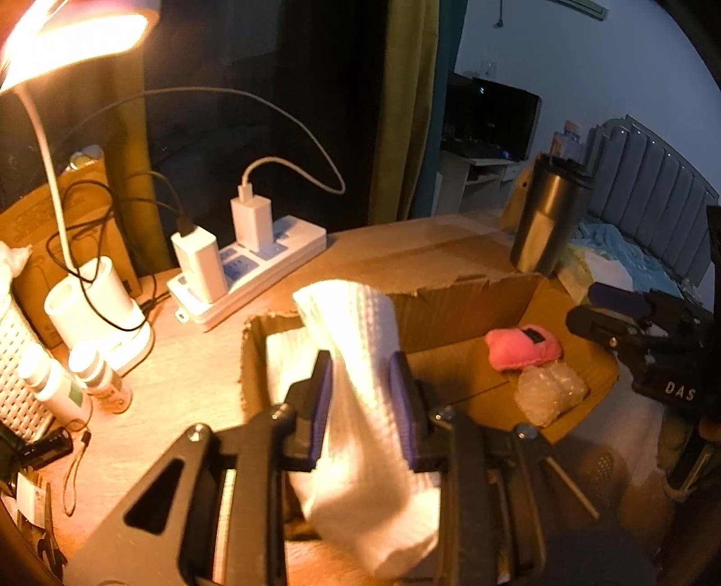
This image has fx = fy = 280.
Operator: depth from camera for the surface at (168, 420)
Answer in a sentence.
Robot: Measured from the camera, the surface at (168, 420) is 15.9 cm away.
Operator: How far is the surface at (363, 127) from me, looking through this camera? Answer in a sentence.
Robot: The surface at (363, 127) appears at a camera distance of 75.7 cm.
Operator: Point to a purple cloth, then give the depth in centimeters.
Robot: I can't spot any purple cloth.
